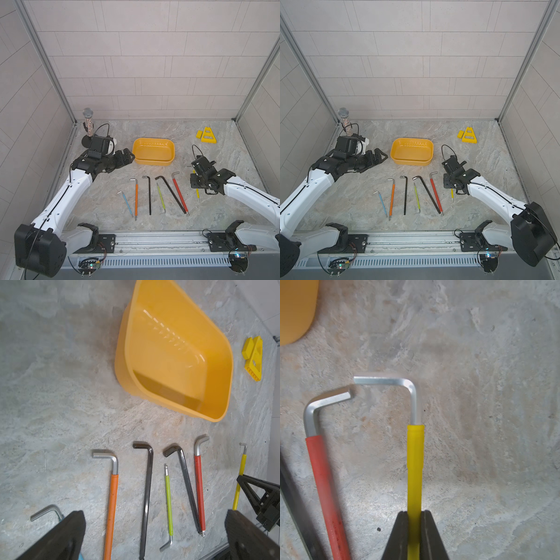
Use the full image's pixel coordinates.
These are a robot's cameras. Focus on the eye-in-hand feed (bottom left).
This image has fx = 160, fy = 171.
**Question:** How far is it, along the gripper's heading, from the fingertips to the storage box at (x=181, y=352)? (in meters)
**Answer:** Around 0.286 meters

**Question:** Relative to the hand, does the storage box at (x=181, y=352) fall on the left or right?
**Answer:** Right

